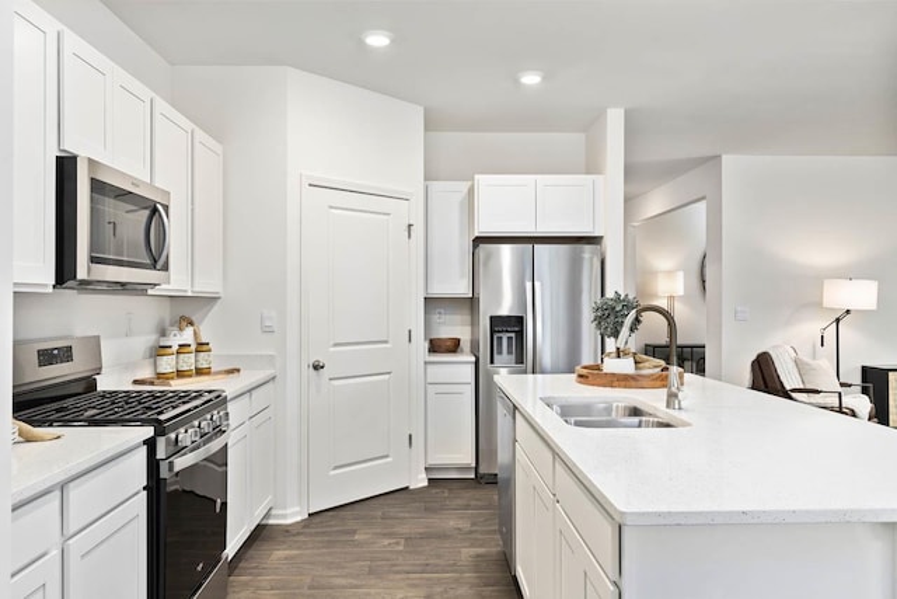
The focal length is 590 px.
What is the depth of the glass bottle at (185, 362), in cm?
308.2
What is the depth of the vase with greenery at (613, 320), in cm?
259.8
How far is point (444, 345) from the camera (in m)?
4.598
